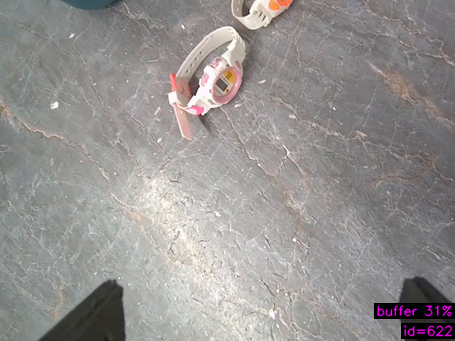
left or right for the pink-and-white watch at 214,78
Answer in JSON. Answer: {"answer": "left"}
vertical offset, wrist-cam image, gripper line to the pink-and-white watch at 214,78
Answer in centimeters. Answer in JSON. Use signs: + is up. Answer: {"up_cm": 2.7}
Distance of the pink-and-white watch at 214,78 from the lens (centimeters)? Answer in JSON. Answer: {"answer_cm": 20.1}
